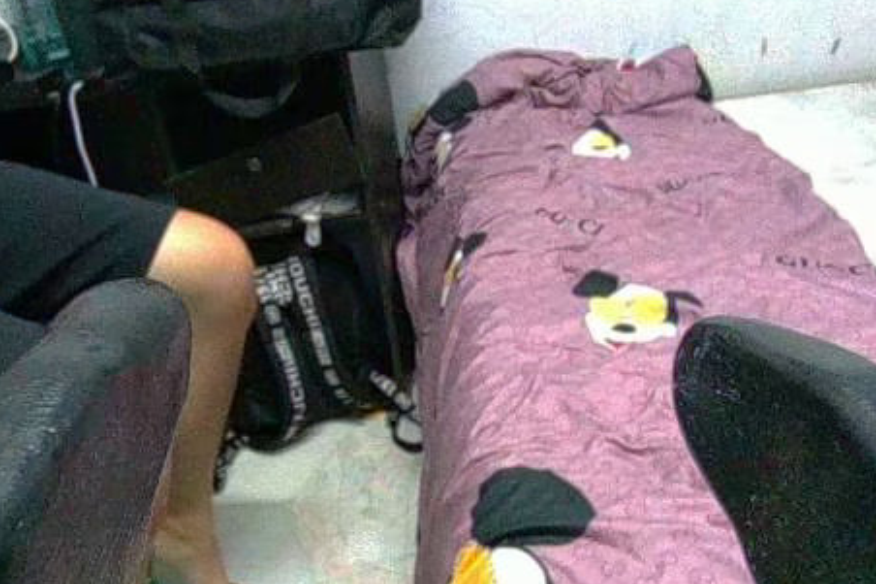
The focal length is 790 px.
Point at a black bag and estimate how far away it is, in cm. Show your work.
Location: (316, 344)
Endpoints: (324, 245), (324, 420)
Span in the image = 420 - 245 = 175 px
Physical span ~ 29.4 cm
Distance from the camera = focal length * physical span / span in the image = 790 * 29.4 / 175 = 132.7 cm
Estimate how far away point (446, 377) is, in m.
0.85
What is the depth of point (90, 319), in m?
0.08
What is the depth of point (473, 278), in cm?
93.6
